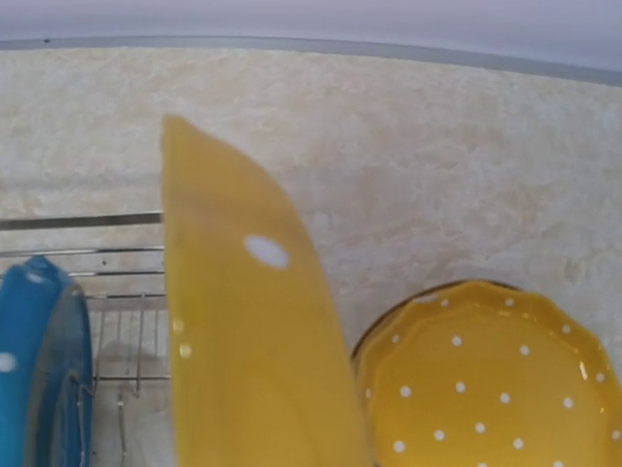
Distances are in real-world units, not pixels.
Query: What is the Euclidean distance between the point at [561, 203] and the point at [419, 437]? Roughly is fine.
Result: 0.26 meters
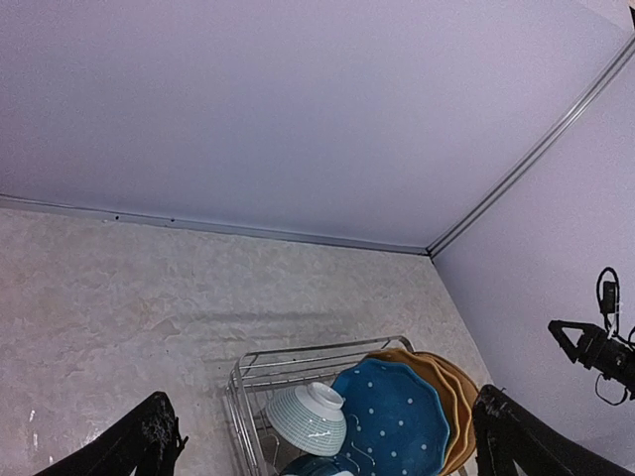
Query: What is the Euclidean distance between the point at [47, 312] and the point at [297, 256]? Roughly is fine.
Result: 0.47 meters
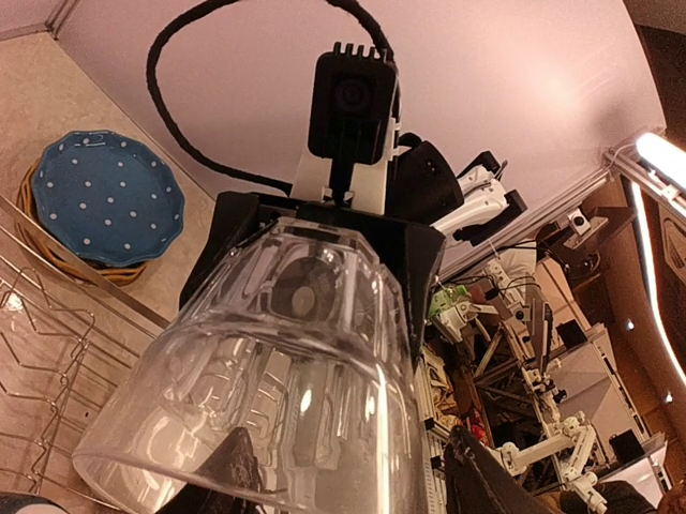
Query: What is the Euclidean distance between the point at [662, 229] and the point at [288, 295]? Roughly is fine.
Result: 4.10 meters
